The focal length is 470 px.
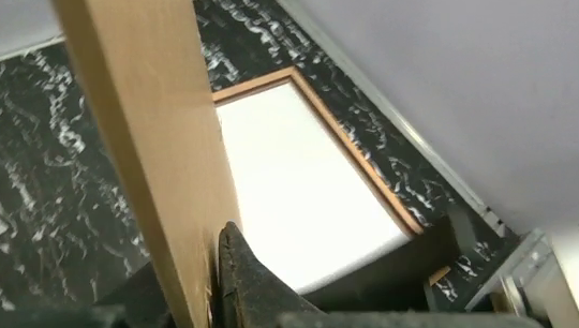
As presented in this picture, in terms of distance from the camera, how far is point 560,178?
33.09 inches

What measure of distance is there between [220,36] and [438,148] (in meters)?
0.478

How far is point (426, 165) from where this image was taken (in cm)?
89.9

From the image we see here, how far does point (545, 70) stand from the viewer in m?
0.782

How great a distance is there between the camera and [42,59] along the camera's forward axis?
0.683 meters

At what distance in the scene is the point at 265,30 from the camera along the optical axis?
36.27 inches

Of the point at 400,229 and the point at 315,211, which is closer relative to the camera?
the point at 315,211

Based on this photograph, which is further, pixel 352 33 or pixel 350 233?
pixel 352 33

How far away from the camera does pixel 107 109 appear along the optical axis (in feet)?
0.171

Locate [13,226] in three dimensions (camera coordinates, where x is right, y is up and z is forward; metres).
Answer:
(-0.350, -0.080, 0.540)

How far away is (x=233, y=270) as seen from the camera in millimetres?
97

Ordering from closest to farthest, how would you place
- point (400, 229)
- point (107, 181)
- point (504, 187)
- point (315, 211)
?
point (107, 181) < point (315, 211) < point (400, 229) < point (504, 187)

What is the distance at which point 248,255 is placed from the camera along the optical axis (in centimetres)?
10.8

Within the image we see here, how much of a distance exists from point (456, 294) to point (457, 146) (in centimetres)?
29.6

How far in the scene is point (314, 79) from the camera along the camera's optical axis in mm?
900

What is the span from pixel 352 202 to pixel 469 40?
0.342m

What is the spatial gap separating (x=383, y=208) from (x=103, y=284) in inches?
18.21

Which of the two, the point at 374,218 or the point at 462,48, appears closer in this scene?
the point at 374,218

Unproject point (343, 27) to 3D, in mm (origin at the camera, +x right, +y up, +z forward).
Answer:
(108, 284, 993)

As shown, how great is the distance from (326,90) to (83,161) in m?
0.471

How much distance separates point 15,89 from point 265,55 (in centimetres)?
44.6

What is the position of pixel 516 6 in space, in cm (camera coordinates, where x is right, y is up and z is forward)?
(34.3, 24.1, 77.0)

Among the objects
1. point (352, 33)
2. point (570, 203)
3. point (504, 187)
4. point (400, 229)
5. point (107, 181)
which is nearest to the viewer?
point (107, 181)
